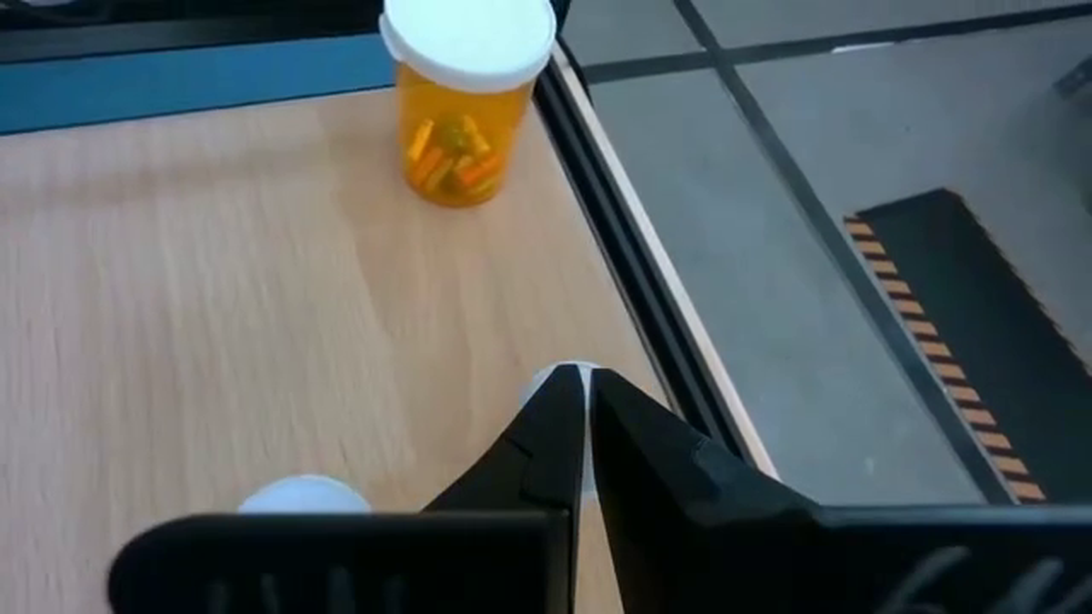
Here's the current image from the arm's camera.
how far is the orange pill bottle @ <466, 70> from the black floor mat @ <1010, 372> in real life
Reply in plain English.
approx 71.2 in

